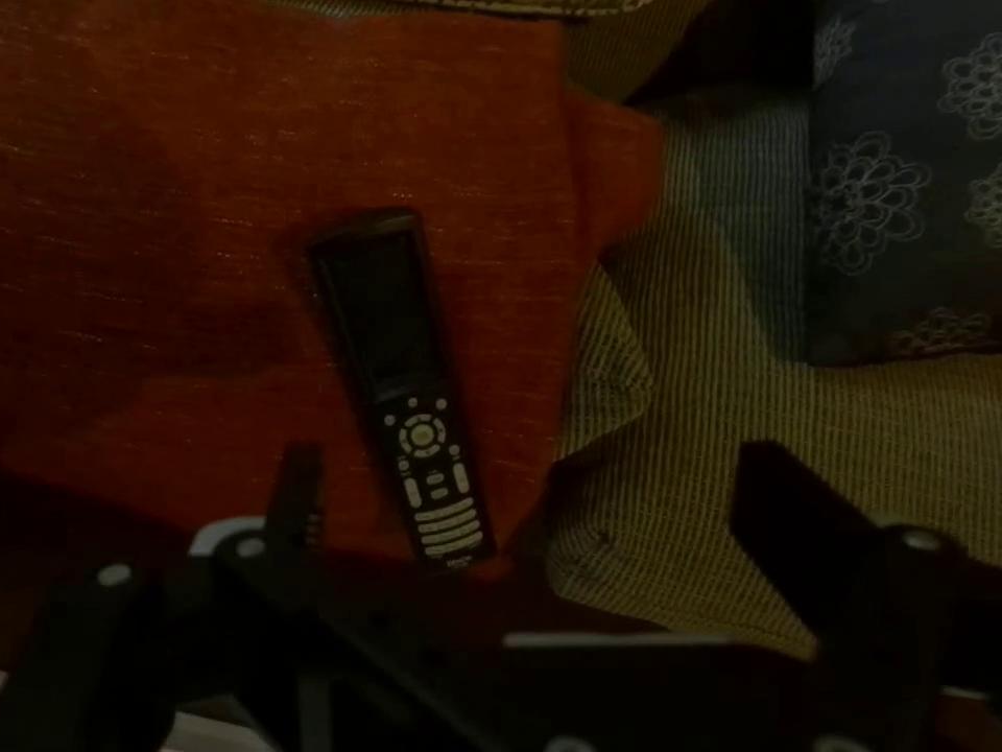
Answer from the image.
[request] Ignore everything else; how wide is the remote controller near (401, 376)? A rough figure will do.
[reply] 2 inches
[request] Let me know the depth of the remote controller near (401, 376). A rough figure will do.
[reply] 16 inches
